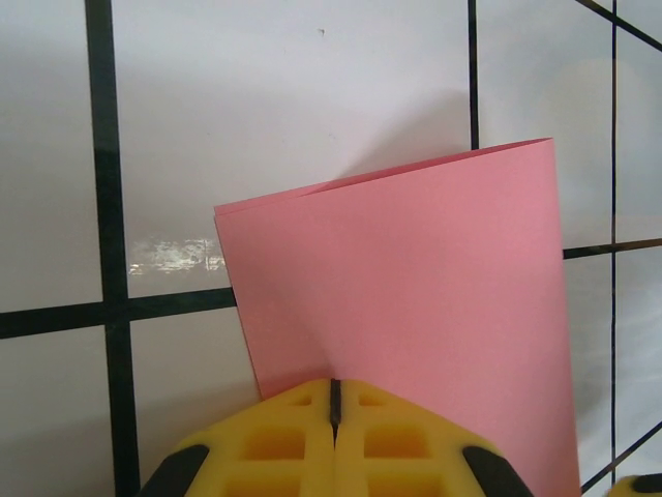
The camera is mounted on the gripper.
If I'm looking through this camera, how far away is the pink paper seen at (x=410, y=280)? 98 millimeters
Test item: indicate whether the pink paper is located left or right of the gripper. right
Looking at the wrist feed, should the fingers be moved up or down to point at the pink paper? up
